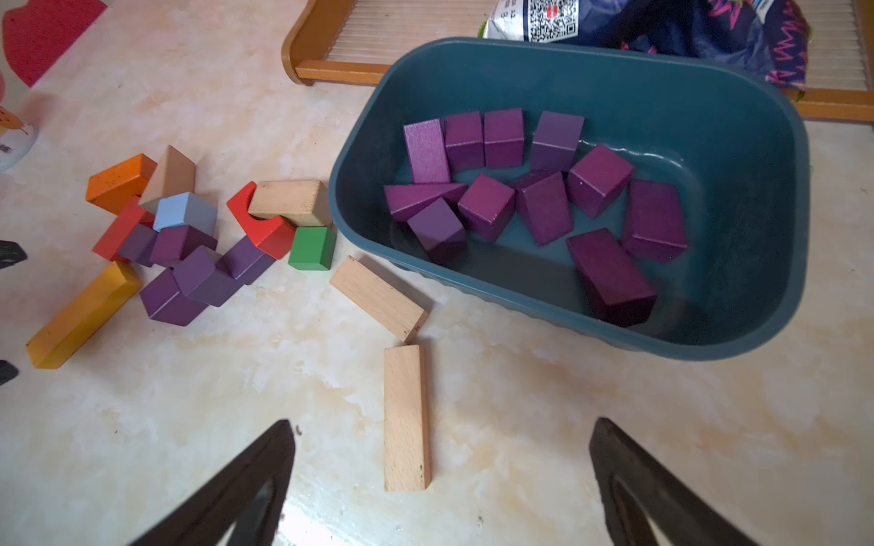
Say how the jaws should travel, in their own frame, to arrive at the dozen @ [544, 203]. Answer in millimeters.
right 69 millimeters, up 29 millimeters, forward 141 millimeters
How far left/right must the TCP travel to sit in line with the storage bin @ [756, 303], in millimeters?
right 143 millimeters
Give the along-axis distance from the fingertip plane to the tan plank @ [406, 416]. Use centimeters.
~6.6 centimeters
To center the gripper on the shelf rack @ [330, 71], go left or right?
left
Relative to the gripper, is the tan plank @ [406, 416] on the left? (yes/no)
yes
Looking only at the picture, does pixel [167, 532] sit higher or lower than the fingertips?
lower
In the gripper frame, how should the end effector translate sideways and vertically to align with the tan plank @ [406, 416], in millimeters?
left 21 millimeters, down 74 millimeters
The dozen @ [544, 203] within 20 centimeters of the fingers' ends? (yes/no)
yes
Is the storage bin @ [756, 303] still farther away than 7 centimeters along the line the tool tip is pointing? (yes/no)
no
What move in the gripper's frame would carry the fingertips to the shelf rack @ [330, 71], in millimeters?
left 111 millimeters, up 111 millimeters, forward 287 millimeters
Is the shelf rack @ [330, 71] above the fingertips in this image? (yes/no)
yes
